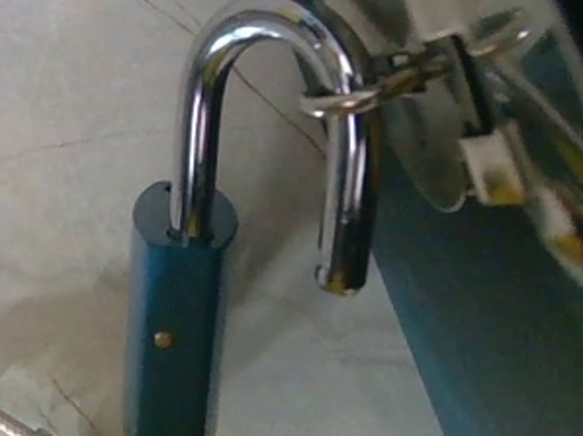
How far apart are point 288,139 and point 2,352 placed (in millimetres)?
48

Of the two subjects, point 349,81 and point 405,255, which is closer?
point 349,81

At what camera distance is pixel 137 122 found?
9.9cm

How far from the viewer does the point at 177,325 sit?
0.245ft

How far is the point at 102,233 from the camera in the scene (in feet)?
0.330

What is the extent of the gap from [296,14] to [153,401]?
0.132 feet

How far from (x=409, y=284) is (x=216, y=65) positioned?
44 mm

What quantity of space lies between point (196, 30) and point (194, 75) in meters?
0.031

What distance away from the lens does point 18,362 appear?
3.99 inches

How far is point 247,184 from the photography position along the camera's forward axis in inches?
4.08

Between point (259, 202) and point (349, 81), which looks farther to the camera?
point (259, 202)

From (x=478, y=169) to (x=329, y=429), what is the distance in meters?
0.063

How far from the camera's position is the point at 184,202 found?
0.073 metres

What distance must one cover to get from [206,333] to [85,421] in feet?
0.129

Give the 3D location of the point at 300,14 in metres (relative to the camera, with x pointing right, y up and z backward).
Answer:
(0.001, 0.017, -0.065)

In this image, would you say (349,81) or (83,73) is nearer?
(349,81)

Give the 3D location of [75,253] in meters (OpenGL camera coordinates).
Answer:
(-0.029, -0.005, -0.100)

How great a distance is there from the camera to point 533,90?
2.07 inches

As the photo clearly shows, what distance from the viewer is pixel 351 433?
0.113 m

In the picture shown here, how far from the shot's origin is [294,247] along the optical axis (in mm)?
106

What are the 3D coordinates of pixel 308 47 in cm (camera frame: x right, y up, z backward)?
(0.1, 1.4, -6.5)
